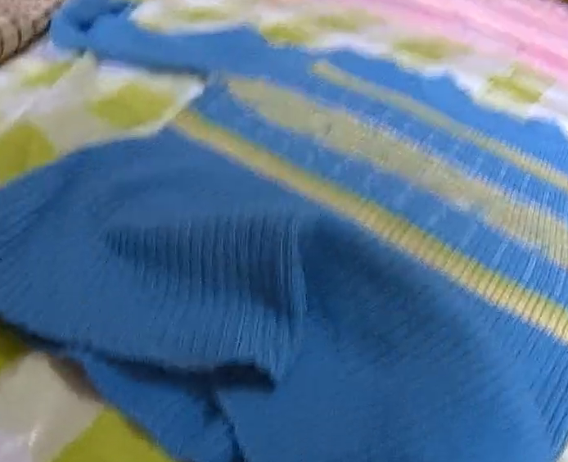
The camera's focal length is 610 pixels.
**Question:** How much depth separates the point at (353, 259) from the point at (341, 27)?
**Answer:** 41 centimeters

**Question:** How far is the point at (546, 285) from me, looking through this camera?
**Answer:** 34 centimeters

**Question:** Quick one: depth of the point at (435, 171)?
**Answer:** 43 centimeters

